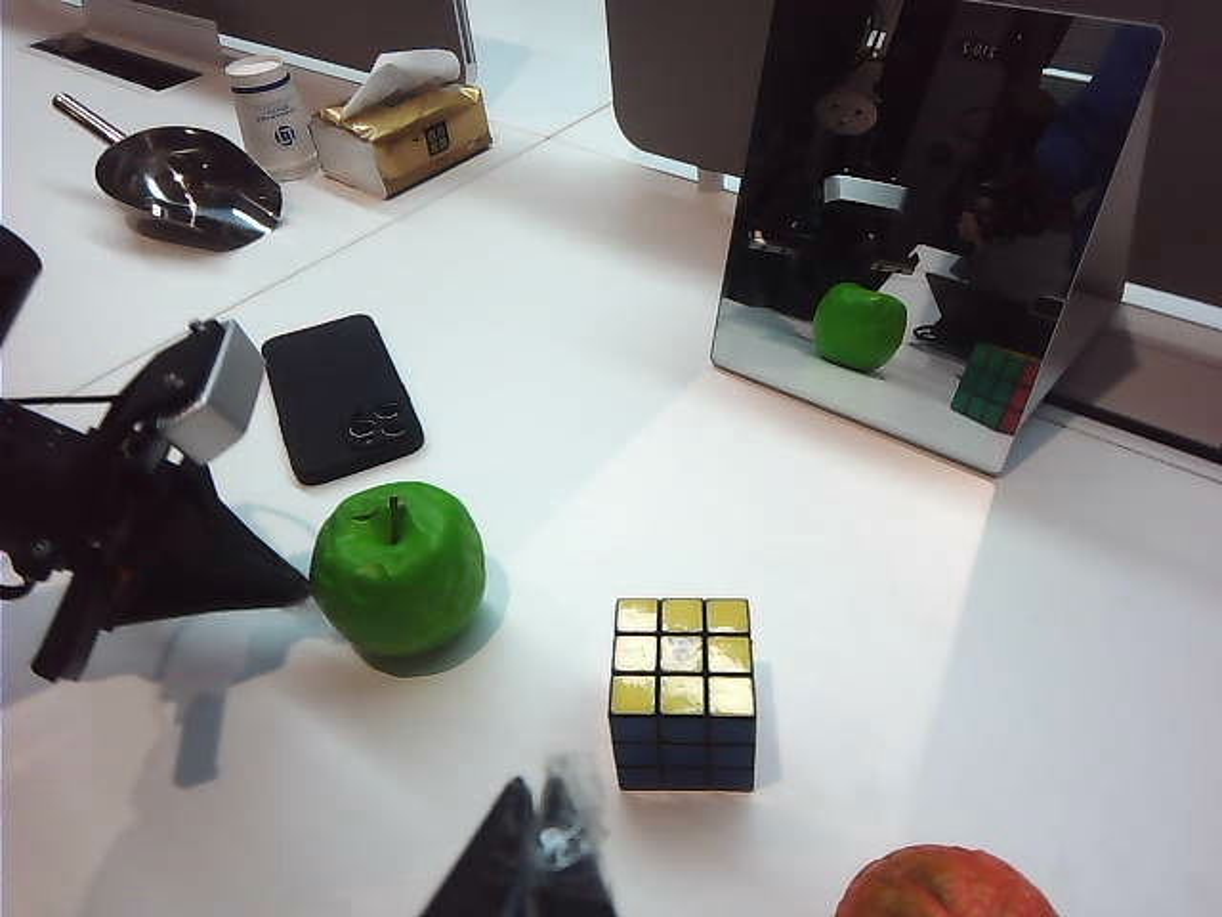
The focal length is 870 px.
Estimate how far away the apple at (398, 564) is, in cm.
40.5
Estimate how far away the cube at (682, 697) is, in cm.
36.0
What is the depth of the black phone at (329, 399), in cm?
55.7
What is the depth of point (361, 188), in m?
0.819
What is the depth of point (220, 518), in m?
0.403
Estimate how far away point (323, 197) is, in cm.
81.9
